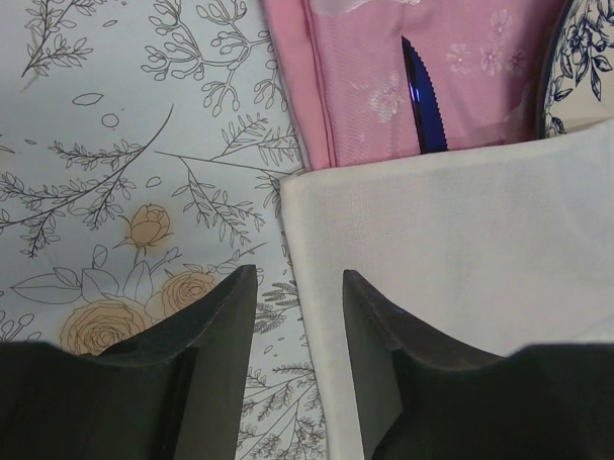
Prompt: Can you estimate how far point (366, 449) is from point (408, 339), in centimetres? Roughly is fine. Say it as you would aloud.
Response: Three centimetres

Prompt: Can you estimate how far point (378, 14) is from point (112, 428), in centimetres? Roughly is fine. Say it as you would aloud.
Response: Twenty centimetres

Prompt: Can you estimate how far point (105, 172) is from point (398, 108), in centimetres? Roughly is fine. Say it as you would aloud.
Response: Fifteen centimetres

